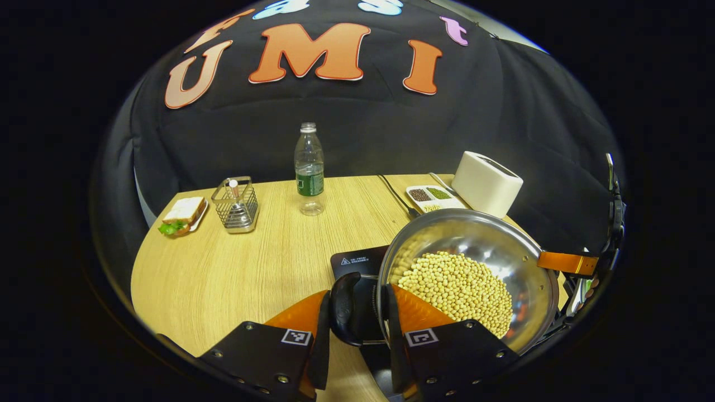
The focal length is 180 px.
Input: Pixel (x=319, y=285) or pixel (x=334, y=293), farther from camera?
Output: pixel (x=319, y=285)
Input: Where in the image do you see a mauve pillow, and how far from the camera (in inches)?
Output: no mauve pillow in view
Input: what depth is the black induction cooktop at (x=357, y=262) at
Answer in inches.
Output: 9
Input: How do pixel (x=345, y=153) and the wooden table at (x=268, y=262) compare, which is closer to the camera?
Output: wooden table at (x=268, y=262)
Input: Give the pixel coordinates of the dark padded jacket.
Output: not found
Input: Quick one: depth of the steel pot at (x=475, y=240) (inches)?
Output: 9
